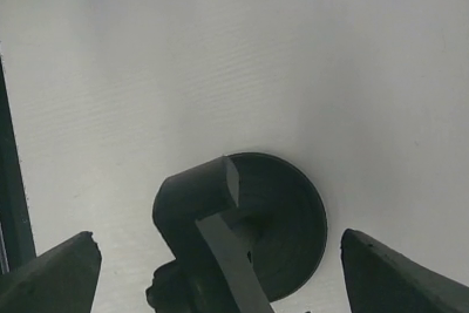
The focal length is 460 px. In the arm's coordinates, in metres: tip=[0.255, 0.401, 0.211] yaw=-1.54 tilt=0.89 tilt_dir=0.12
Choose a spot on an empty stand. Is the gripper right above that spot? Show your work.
Empty stand: pixel (252, 218)
Spot straight below the gripper: (219, 243)
Gap right in the picture ≈ 0.001 m
Gap up in the picture ≈ -0.002 m
Picture right, in the arm's axes = (cos(yaw), sin(yaw)) = (cos(-1.54), sin(-1.54)) = (0.031, -1.000)
Picture up, in the arm's axes = (-sin(yaw), cos(yaw)) = (1.000, 0.031)
Move = gap right * picture right + gap up * picture up = 0.001 * (0.031, -1.000) + (-0.002) * (1.000, 0.031) = (-0.002, -0.001) m
Target = tip + move = (0.255, 0.401) + (-0.002, -0.001) = (0.253, 0.400) m
Distance to move = sqrt((-0.002)^2 + (-0.001)^2) = 0.002 m
Lined up (within 0.02 m)? 0.002 < 0.02, so yes
